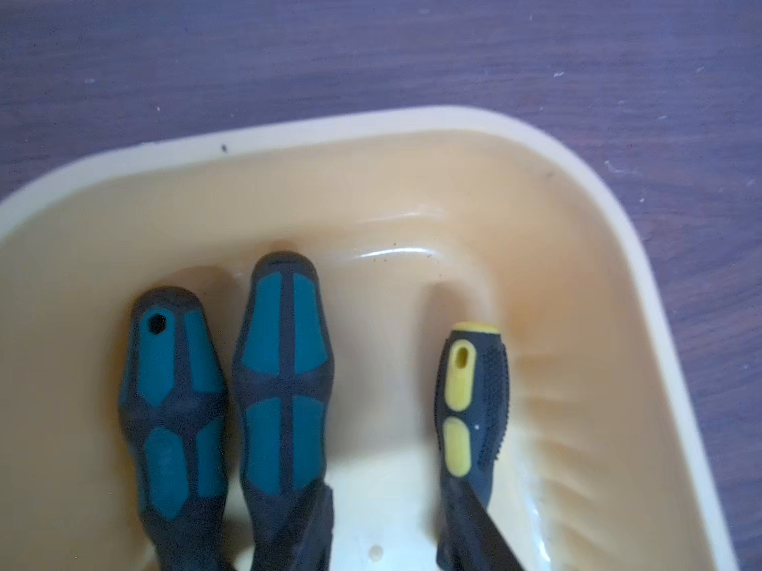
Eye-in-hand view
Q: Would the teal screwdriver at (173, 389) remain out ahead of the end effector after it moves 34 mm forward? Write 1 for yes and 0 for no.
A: 0
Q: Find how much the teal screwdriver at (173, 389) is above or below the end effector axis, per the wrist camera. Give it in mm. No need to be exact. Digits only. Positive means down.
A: -19
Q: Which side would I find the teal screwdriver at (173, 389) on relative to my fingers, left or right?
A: left
